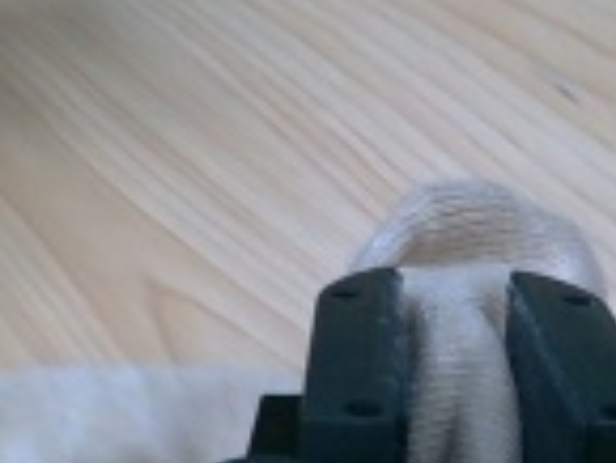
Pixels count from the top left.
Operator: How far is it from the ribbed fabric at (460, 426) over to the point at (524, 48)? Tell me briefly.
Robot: It comes to 6.5 inches.
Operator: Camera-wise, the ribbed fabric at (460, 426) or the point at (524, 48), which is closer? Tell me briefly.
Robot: The nearer one is the ribbed fabric at (460, 426).
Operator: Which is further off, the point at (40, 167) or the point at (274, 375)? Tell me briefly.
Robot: Farther: the point at (40, 167)
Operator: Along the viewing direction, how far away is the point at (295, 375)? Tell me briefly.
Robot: It's roughly 6.8 inches from the lens.
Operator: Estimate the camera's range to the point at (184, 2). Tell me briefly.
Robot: Somewhere near 10.4 inches.
